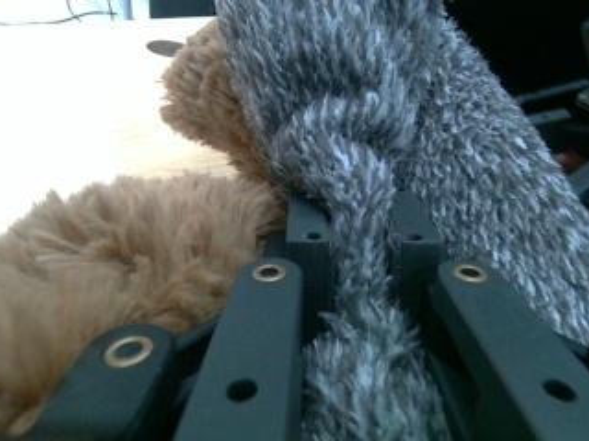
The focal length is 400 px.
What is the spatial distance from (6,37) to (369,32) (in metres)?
0.405

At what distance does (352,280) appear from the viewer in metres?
0.085

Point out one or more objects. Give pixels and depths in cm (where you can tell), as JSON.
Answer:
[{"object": "brown fur", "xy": [70, 276]}, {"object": "grey garment", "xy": [365, 138], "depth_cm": 9.5}]

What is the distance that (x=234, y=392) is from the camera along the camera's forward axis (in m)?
0.054

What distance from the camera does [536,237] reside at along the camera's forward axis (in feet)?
0.296

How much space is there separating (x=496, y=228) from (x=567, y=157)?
13.5 centimetres

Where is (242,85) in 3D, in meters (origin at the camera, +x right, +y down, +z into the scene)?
(-0.013, -0.034, 0.101)

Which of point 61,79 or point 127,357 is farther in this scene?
point 61,79

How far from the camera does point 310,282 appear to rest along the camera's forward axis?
0.084 m

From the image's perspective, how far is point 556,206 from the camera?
92 millimetres

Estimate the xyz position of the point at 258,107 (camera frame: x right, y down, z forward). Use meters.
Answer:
(-0.009, -0.028, 0.099)

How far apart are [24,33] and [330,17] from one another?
0.408 metres

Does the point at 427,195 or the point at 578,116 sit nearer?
the point at 427,195

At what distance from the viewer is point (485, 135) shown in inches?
4.03

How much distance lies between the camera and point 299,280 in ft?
0.244

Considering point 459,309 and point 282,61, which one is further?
point 282,61

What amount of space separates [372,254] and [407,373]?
0.082 feet

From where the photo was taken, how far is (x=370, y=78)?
9.3 centimetres
